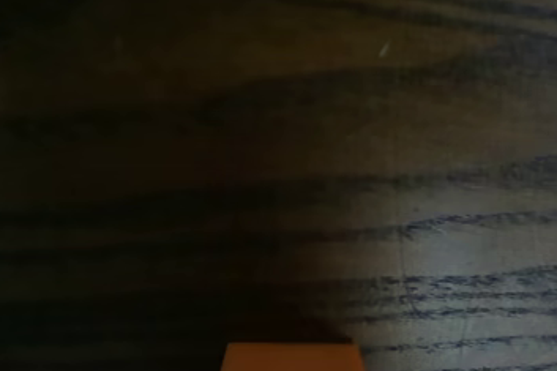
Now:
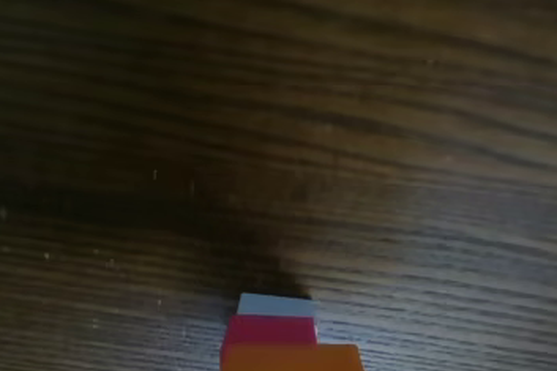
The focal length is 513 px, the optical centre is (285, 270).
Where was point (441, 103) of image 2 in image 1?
out of view
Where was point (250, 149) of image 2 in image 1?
out of view
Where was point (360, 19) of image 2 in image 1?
out of view
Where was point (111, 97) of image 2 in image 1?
out of view
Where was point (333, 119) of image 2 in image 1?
out of view
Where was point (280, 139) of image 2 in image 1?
out of view
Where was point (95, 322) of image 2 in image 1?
out of view
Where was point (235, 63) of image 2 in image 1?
out of view
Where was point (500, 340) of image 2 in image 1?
out of view
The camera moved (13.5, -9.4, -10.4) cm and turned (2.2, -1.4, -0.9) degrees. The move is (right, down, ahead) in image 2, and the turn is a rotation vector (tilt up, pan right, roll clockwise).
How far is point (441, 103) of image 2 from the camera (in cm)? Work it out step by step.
In image 1: out of view, so can't triangulate
Depth by eye ≈ 16.7 cm
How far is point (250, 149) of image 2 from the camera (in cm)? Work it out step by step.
In image 1: out of view, so can't triangulate
Depth by eye ≈ 17.0 cm
